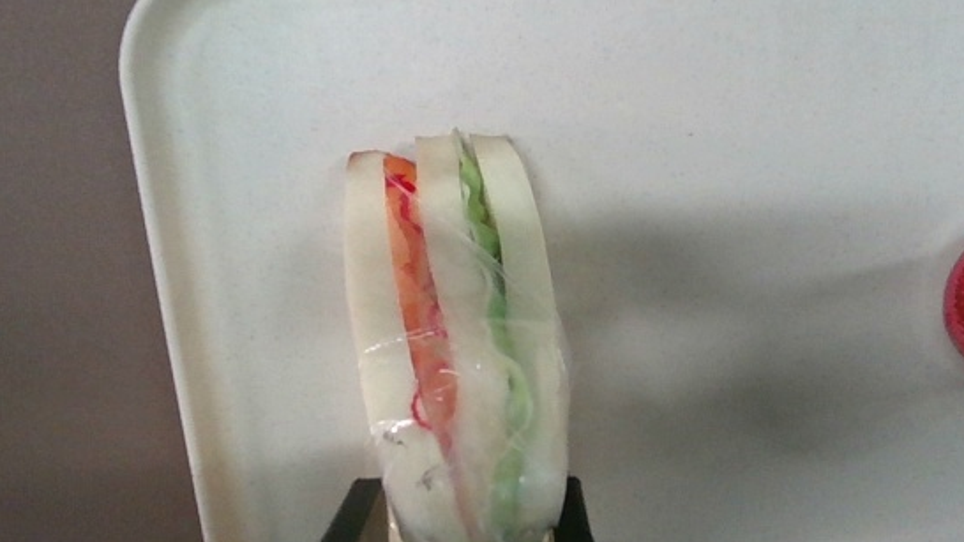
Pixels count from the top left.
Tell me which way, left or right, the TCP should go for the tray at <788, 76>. right
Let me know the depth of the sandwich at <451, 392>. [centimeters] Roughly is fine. 14
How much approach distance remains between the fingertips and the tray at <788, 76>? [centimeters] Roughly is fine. 5
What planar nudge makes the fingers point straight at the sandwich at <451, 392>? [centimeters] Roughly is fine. 0 to the left, 3 up
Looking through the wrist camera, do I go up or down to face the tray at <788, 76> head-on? up
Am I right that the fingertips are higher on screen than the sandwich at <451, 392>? no
